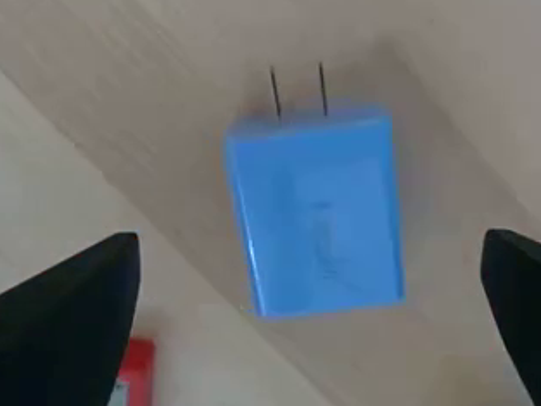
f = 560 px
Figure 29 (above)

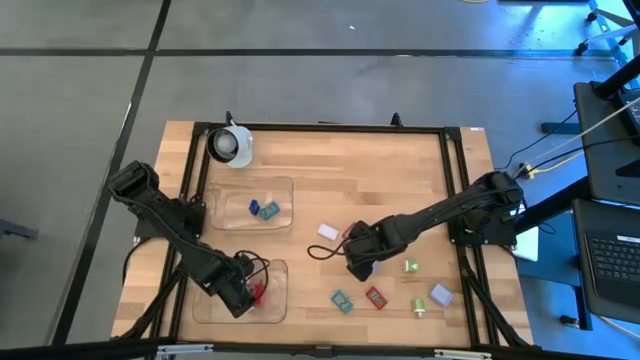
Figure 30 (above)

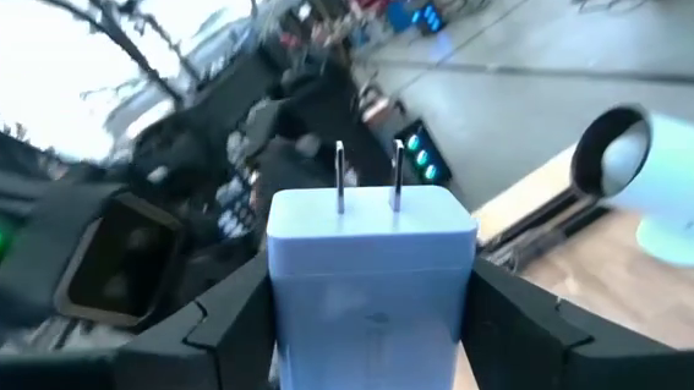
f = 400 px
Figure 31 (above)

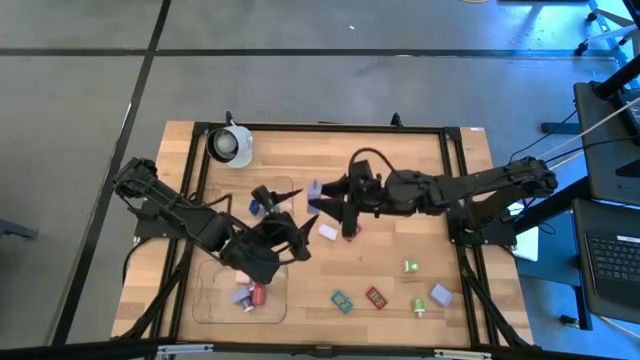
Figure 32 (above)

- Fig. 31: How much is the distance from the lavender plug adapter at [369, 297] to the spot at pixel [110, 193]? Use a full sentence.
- A straight line from the lavender plug adapter at [369, 297] to the spot at pixel [110, 193] would be 12.0 centimeters long.
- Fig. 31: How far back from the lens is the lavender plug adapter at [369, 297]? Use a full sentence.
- Measured from the camera, the lavender plug adapter at [369, 297] is 8.5 centimeters away.
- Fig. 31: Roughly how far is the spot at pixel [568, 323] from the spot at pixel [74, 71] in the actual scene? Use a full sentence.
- The direct distance between the spot at pixel [568, 323] and the spot at pixel [74, 71] works out to 479.4 centimeters.
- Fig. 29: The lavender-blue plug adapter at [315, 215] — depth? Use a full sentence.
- The image puts the lavender-blue plug adapter at [315, 215] at a depth of 15.3 centimeters.
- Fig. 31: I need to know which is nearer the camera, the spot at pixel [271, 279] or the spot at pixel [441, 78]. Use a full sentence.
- Of the spot at pixel [271, 279] and the spot at pixel [441, 78], the one in front from the camera's view is the spot at pixel [271, 279].
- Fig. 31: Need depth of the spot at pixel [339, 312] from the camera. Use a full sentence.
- The range from the camera to the spot at pixel [339, 312] is 8.6 centimeters.
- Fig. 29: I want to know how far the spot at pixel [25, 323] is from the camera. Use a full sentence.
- As far as I can tell, the spot at pixel [25, 323] is 6.9 centimeters from the camera.
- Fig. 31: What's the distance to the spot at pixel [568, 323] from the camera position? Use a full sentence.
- The spot at pixel [568, 323] sits 6.6 centimeters from the camera.
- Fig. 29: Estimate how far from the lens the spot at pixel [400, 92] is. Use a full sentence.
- The camera depth at the spot at pixel [400, 92] is 17.0 centimeters.
